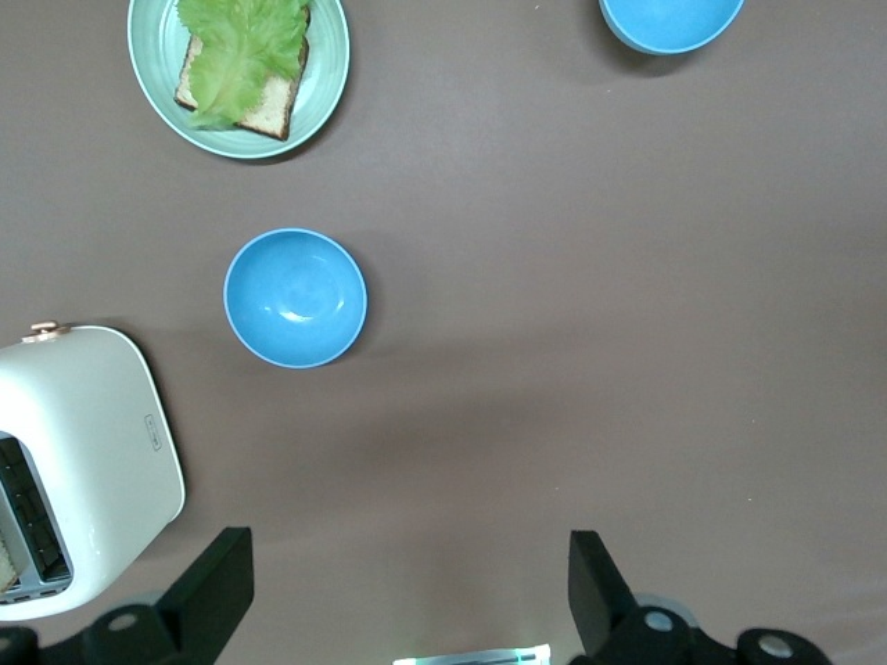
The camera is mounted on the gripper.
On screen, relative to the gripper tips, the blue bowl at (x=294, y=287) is higher.
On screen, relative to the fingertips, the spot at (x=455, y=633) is lower.
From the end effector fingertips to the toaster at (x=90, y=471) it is 399 mm.
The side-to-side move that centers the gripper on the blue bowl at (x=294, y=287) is 148 mm to the left.
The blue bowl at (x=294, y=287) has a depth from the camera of 551 mm.
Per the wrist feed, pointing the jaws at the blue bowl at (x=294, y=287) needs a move up.
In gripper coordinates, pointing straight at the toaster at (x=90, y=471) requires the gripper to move down.
